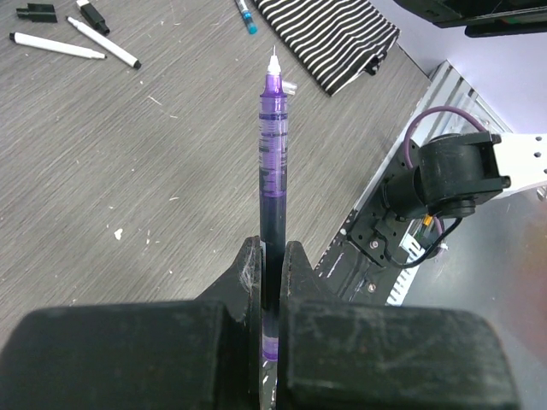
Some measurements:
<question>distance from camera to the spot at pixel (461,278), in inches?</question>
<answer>19.4 inches</answer>
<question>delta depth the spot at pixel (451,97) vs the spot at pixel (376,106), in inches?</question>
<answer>3.0 inches</answer>
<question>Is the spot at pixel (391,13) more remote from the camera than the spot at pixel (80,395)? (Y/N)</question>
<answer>Y</answer>
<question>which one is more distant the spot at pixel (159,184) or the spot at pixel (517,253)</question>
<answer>The spot at pixel (517,253)</answer>
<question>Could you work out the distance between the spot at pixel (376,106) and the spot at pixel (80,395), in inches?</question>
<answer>21.0 inches</answer>
